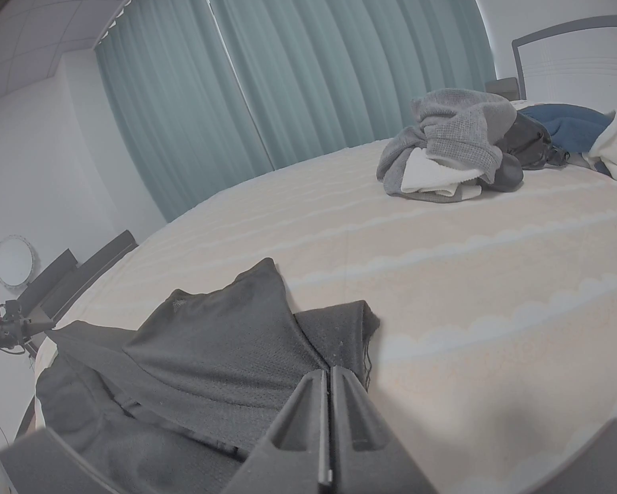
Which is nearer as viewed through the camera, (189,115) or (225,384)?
(225,384)

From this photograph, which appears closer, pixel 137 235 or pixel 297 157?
pixel 297 157

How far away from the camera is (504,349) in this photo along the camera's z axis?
0.069m

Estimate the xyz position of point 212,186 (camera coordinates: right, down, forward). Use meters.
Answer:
(-0.901, -0.574, 1.827)

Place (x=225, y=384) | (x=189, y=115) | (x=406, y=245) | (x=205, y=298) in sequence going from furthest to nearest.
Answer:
(x=189, y=115), (x=205, y=298), (x=406, y=245), (x=225, y=384)

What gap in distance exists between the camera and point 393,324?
0.367 ft

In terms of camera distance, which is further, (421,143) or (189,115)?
(189,115)

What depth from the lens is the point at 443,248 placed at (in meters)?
0.149

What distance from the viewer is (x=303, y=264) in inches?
8.08

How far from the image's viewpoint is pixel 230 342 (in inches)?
5.39

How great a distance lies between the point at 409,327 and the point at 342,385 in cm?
6.0

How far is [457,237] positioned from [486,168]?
9.3 centimetres

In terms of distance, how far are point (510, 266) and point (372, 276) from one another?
105mm

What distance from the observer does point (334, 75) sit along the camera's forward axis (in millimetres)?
1128

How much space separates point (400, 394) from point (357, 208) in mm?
232

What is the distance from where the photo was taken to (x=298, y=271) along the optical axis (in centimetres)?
19.7

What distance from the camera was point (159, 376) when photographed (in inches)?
5.25

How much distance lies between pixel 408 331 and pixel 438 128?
0.221 metres

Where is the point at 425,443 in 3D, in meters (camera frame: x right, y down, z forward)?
(0.047, 0.080, 0.055)

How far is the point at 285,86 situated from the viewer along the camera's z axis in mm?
1235

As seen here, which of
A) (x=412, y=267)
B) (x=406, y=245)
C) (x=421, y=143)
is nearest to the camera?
(x=412, y=267)

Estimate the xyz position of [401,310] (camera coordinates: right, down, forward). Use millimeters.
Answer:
(58, 39, 118)

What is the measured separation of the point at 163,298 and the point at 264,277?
203mm
